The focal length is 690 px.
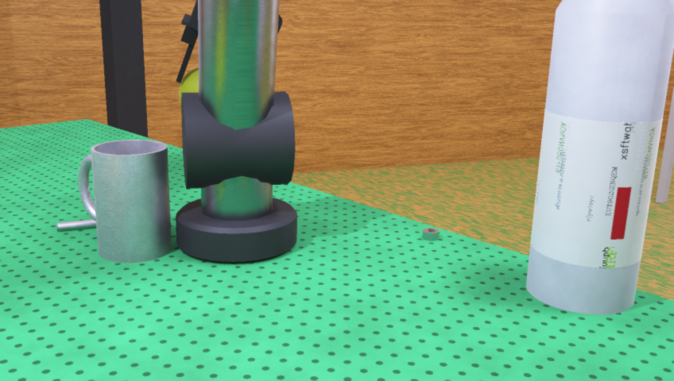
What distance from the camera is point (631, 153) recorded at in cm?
51.5

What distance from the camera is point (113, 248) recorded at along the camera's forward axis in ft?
2.057

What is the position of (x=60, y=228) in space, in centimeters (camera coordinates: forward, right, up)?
(70.1, -28.1, -3.9)

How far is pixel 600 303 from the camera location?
1.797ft

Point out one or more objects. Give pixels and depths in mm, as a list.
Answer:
- nut (430, 234): 704 mm
- mug (129, 199): 613 mm

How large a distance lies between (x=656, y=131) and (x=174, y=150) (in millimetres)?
741

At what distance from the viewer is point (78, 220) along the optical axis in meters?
0.741

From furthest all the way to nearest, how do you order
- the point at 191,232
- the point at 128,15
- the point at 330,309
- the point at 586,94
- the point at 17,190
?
the point at 128,15, the point at 17,190, the point at 191,232, the point at 330,309, the point at 586,94

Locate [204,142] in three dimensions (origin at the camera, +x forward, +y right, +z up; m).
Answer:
(0.606, -0.116, 0.042)

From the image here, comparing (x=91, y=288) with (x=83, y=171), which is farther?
(x=83, y=171)

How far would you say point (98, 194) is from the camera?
620mm

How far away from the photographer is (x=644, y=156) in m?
0.520

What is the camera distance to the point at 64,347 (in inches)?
18.88

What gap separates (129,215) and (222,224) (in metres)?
0.082

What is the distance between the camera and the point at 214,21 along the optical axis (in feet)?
1.850

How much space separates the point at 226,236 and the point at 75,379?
20.9 cm

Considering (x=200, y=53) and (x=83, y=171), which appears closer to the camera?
(x=200, y=53)

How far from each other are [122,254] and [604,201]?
1.355ft
